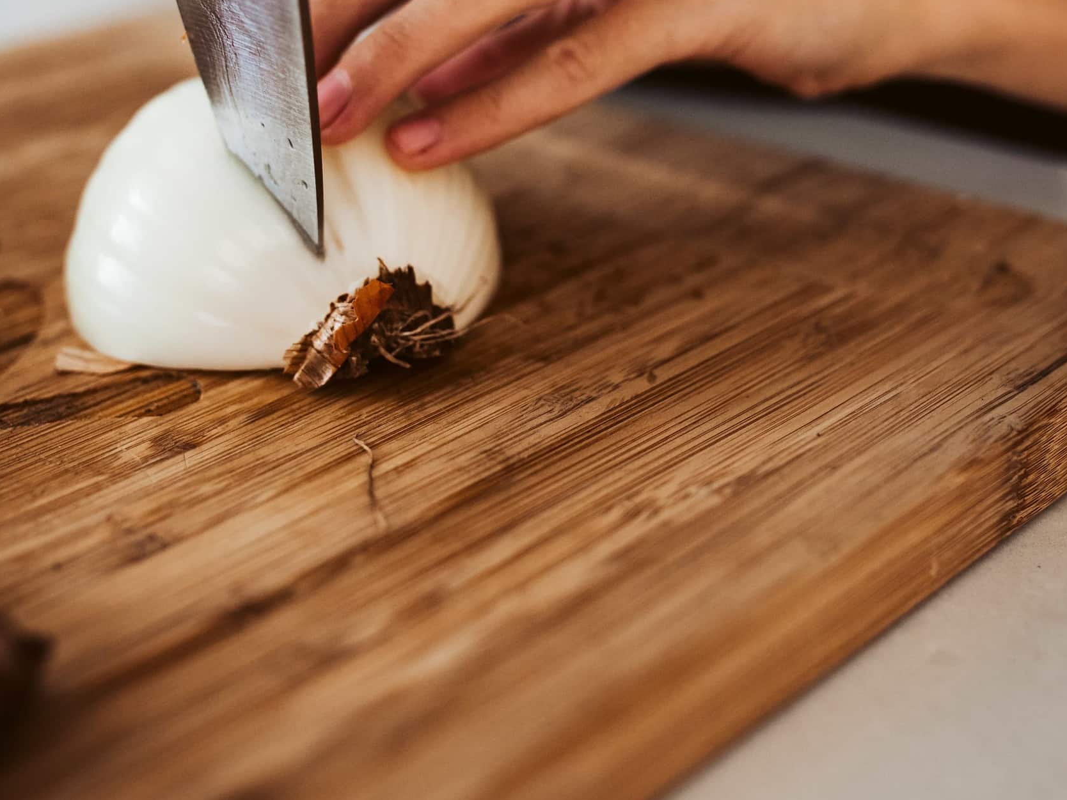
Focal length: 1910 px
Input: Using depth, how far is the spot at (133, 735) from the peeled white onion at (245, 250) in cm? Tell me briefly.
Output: Looks like 10.8 cm.
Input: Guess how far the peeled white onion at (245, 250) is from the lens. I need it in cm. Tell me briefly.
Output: About 37.6 cm from the camera.
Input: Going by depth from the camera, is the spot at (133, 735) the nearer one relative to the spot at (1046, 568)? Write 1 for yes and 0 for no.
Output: 1
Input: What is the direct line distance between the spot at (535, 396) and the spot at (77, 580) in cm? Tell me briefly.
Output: Somewhere around 9.6 cm.
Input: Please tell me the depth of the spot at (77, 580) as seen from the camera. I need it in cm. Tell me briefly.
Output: Estimated at 32.5 cm.
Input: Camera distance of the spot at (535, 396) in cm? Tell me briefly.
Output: 37.3 cm or so.
